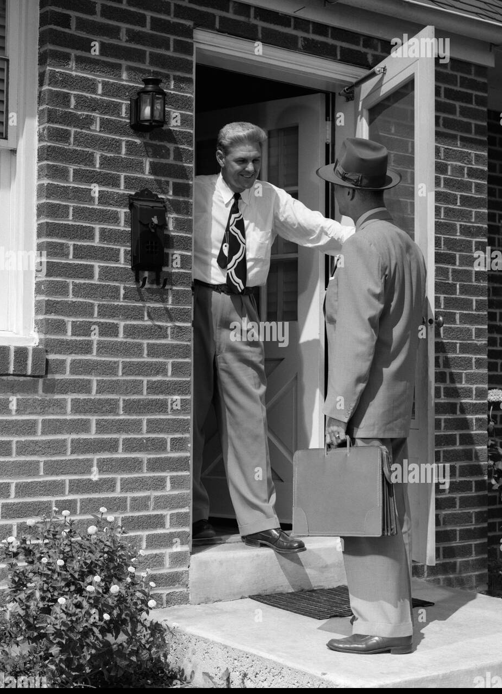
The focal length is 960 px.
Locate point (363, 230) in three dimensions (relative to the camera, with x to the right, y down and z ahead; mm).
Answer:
(482, -501, 4115)

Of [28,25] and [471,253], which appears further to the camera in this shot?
[471,253]

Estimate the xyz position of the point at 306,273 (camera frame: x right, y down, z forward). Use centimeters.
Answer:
(35, -46, 603)

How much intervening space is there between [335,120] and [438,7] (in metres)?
0.89

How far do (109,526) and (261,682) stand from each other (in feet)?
3.70

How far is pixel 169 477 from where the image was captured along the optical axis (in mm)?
4915

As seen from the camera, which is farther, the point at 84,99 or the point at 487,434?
the point at 487,434

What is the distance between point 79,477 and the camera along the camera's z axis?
15.1 ft

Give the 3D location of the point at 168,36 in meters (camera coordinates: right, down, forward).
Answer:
(-0.43, -1.62, 5.02)

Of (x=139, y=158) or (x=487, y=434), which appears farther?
(x=487, y=434)

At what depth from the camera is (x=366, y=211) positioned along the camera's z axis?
14.0ft

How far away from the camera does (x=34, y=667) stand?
385 cm

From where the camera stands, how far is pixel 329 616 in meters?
4.61

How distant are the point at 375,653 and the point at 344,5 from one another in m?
3.69

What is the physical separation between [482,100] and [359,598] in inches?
144

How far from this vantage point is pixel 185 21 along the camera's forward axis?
509 centimetres

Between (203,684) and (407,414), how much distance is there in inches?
58.4

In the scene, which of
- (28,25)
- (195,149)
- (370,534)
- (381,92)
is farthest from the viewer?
(195,149)

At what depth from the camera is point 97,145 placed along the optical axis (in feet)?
15.6

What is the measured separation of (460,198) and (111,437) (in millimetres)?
2809

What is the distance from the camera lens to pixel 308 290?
601cm

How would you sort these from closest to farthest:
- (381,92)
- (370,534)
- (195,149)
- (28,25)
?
(370,534) < (28,25) < (381,92) < (195,149)

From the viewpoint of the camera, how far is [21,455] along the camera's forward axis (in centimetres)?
444
